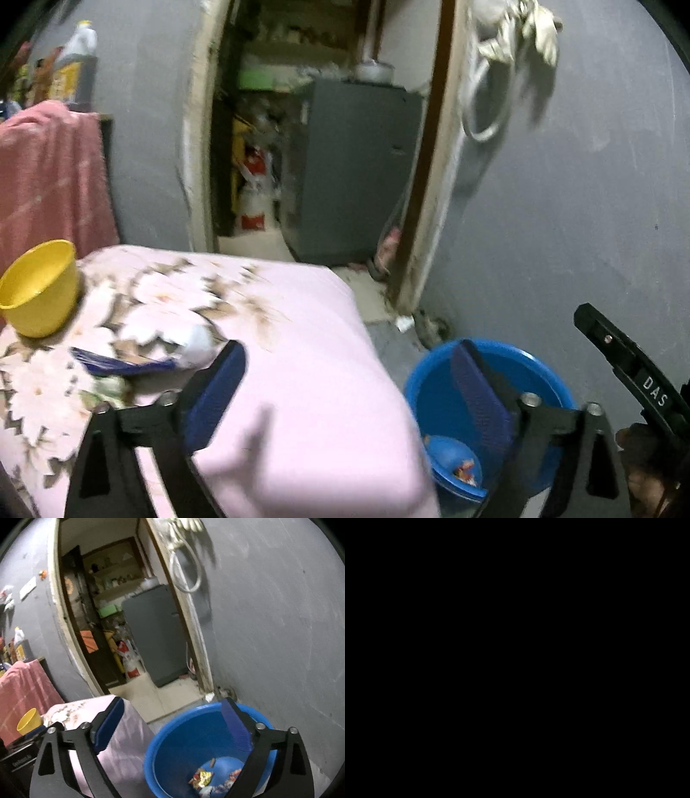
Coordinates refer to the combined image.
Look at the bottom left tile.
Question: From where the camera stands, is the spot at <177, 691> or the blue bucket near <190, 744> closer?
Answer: blue bucket near <190, 744>

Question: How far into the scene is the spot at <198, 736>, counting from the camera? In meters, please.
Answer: 0.339

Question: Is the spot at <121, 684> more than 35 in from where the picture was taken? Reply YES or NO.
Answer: YES.

